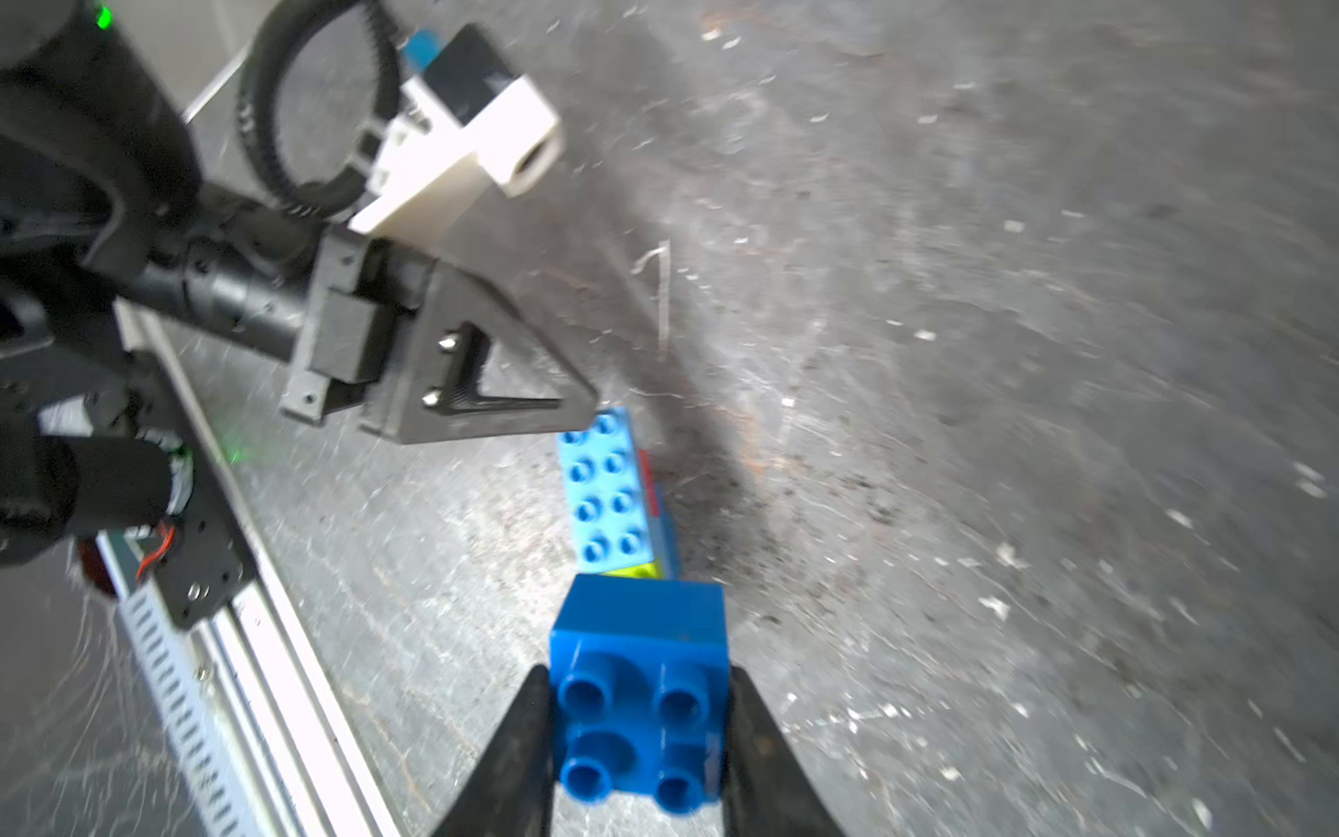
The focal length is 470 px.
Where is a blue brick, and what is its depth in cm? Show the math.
Position in the image: (639, 652)
Edges: (554, 689), (726, 701)
Apparent span = √((726 − 554)² + (701 − 689)²) = 172 px
Physical span ≈ 3.0 cm
Distance from the camera = focal length × physical span / apparent span = 470 × 3.0 / 172 = 8.2 cm
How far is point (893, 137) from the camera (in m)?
0.264
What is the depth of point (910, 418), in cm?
25.0
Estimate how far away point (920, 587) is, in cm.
24.2
